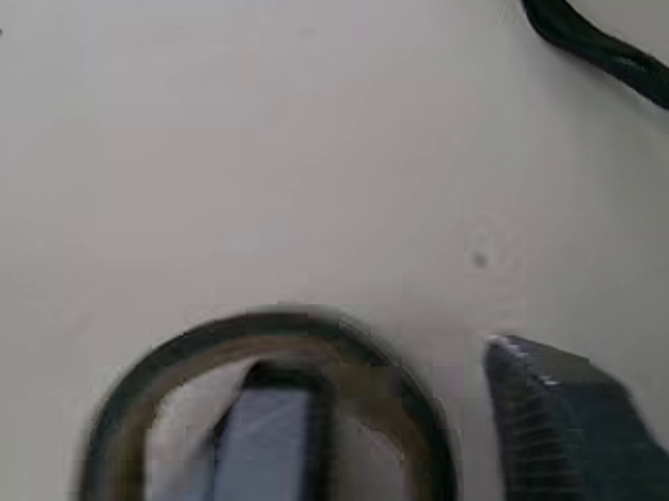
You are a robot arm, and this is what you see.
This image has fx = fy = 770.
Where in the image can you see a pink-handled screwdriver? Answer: I don't see a pink-handled screwdriver.
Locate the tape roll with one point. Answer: [110, 482]
